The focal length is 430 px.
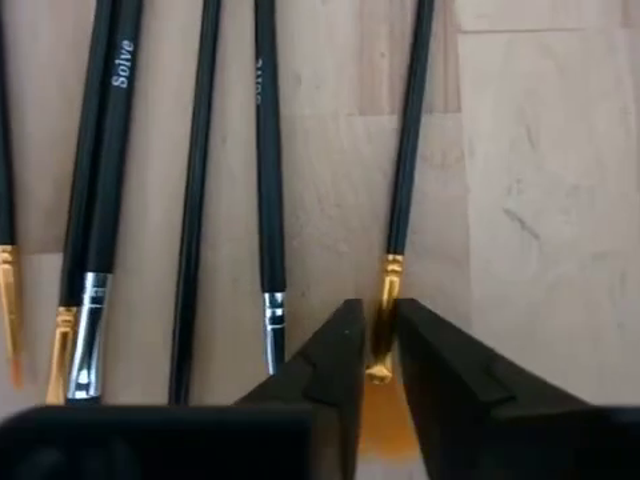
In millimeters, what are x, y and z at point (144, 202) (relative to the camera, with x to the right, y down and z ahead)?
(-39, -8, 97)

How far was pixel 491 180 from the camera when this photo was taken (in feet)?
0.330

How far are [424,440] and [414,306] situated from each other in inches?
1.12

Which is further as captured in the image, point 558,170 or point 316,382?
point 558,170

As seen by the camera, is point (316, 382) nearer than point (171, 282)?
Yes

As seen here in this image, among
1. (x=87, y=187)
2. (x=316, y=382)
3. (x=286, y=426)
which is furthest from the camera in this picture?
(x=87, y=187)

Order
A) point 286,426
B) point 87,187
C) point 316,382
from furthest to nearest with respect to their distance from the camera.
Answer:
point 87,187
point 316,382
point 286,426

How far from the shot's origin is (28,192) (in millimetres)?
97

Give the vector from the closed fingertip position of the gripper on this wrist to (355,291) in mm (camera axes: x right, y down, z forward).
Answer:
(-6, -8, -10)

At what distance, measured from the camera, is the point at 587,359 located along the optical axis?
0.331 feet

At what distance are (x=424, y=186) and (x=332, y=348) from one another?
45 millimetres

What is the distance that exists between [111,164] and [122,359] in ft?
0.141

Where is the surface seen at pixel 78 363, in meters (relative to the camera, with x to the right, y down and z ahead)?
(-0.052, 0.027, 0.095)

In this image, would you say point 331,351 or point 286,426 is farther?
point 331,351

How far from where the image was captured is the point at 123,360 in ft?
0.319

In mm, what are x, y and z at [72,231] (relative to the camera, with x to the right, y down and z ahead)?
(-53, -2, 95)

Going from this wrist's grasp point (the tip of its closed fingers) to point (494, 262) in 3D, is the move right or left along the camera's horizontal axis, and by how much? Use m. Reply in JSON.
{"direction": "right", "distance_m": 0.027}

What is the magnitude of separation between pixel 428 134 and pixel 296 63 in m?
0.035

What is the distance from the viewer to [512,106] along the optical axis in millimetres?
101

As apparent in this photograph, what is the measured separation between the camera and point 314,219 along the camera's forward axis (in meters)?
0.098

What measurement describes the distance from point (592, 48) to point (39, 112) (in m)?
0.130

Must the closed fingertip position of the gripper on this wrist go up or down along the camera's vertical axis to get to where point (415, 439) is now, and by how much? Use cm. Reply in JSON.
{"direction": "down", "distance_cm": 2.6}

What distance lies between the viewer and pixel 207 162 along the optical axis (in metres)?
0.098

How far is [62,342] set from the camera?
9.5 cm

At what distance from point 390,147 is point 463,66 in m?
0.027

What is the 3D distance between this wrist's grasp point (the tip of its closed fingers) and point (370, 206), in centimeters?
2.9

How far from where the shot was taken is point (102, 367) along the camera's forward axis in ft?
0.318
